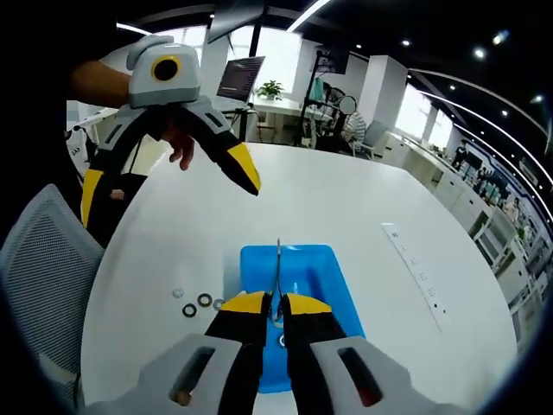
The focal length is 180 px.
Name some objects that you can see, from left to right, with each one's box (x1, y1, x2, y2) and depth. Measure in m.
1. computer monitor: [217, 56, 265, 103], 0.664 m
2. blue plastic tray: [240, 246, 365, 393], 0.253 m
3. green potted plant: [257, 80, 283, 100], 2.526 m
4. gray mesh chair: [353, 120, 388, 159], 1.954 m

